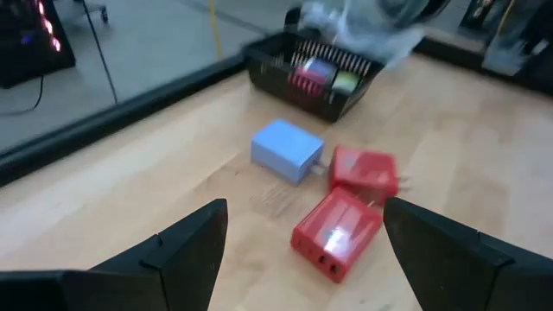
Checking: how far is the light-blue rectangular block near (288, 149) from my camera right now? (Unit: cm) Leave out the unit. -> 25.4
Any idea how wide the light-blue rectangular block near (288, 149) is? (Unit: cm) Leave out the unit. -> 6.1
